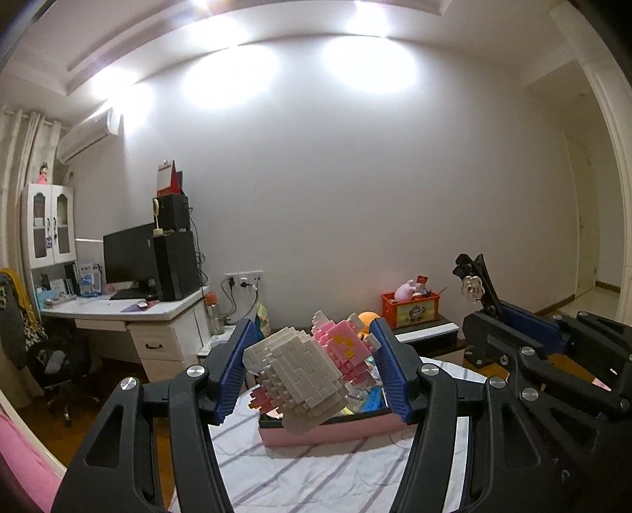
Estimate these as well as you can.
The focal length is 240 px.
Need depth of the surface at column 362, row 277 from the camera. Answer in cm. 150.0 cm or so.
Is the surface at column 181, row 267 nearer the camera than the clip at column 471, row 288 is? no
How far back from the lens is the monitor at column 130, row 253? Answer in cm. Approximately 127.7 cm.
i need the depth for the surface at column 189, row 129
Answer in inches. 53.4 in or so.
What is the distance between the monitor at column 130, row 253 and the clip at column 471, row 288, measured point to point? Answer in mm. Best guess: 1715 mm.
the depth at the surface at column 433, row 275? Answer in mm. Approximately 1513 mm.
